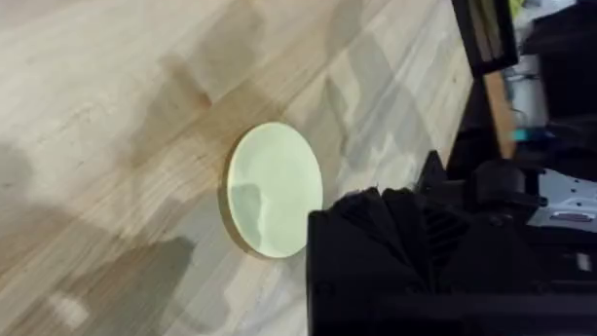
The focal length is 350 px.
Input: Depth difference? the pale cream-yellow plate at pixel [275, 190] vs. the spot at [214, 210].
Output: Around 4.6cm
Input: is the spot at [528, 146] behind the spot at [141, 113] depth-wise
Answer yes or no.
Output: Yes
Input: farther from camera: the spot at [66, 118] than the spot at [295, 29]? Answer yes or no.
Output: No
